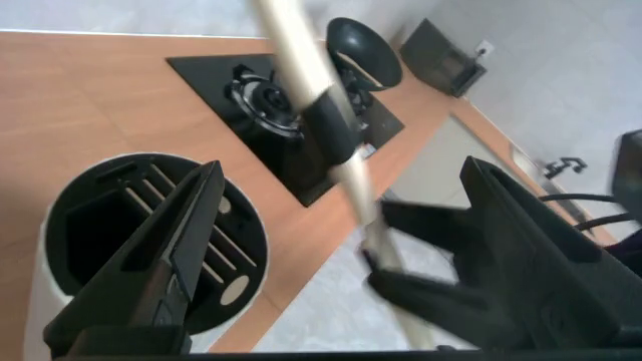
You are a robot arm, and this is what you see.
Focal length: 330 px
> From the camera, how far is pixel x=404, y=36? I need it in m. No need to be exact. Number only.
1.70
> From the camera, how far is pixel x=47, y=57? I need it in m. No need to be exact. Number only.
0.47
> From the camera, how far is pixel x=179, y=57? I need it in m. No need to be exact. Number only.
0.63
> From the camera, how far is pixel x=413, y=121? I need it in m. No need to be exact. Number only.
1.18
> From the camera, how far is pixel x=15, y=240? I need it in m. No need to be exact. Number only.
0.33
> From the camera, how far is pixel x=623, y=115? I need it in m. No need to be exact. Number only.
1.53
